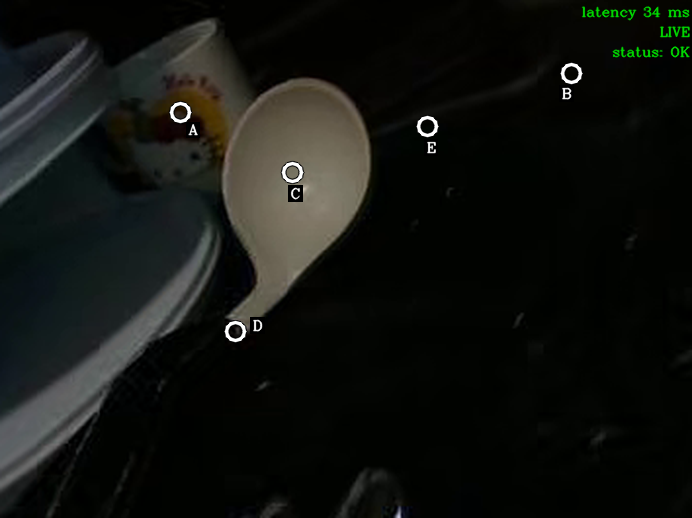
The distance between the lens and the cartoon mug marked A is 17 in.
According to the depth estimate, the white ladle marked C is 14 in from the camera.
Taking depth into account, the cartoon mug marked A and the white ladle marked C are 4 in apart.
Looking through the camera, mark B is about 15 in away.
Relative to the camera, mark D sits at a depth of 4 in.
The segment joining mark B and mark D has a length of 13 in.
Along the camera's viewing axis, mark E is 16 in out.
